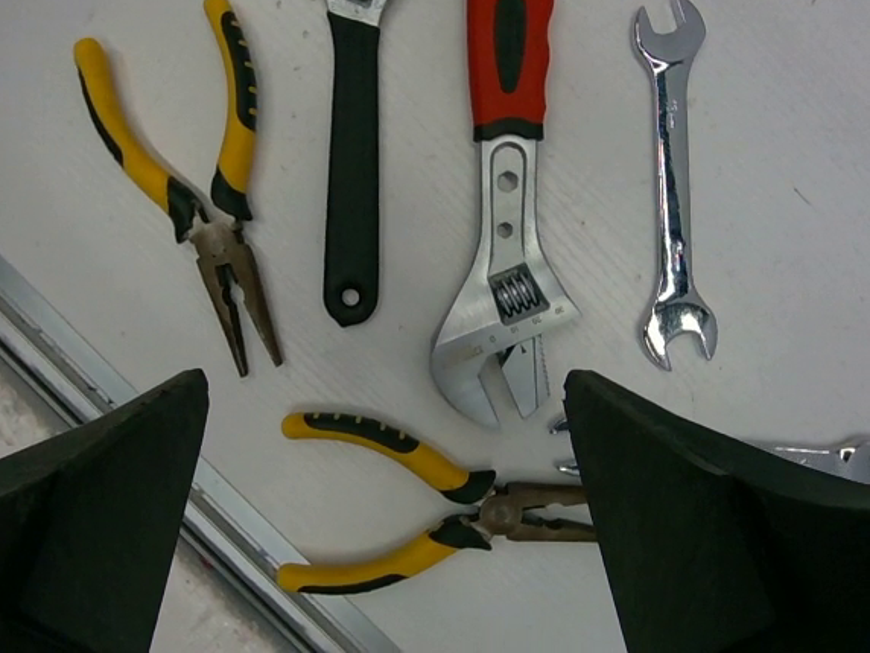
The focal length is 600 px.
Asked which side of the silver wrench @ (x=673, y=181) the black-handled wrench @ (x=350, y=122) is on, which answer would be a lie, right or left?
Answer: right
Reading the photo left to right like a line of English text, do you come to the silver wrench @ (x=673, y=181) before or after the photo's centre?
Answer: after
In the camera image, the black-handled wrench @ (x=350, y=122) is absent from which side of the red-handled wrench @ (x=508, y=151): left or right?
Answer: right
